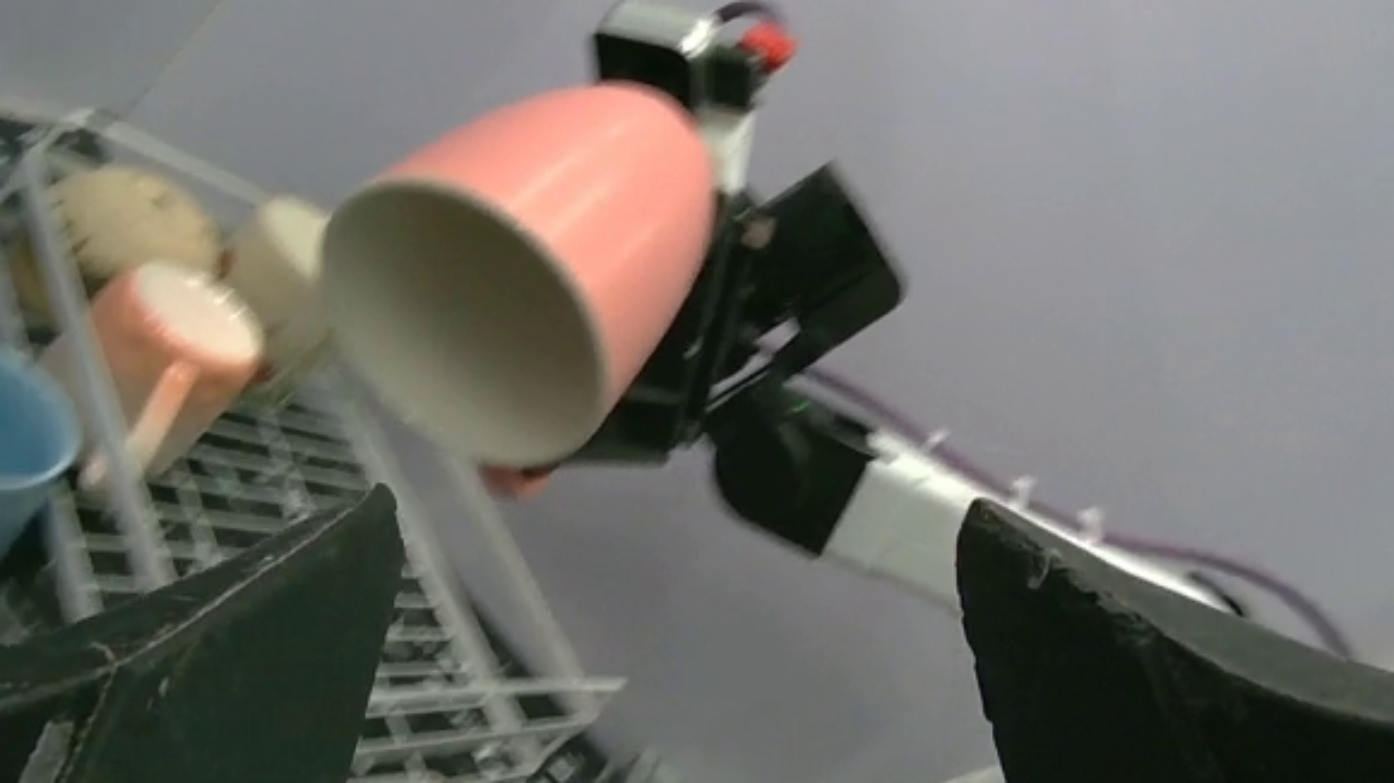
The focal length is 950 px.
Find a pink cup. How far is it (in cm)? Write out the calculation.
Position in the image: (505, 275)
Edge pixels: (396, 413), (640, 88)
Size in pixels = √((640 - 396)² + (413 - 88)²) = 406 px
Real size ≈ 11.3 cm
Distance = focal length × real size / size in pixels = 950 × 11.3 / 406 = 26.4 cm
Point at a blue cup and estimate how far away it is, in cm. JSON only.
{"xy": [6, 423], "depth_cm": 45.3}
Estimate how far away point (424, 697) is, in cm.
63.4
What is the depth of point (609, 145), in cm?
23.8
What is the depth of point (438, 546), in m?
0.801
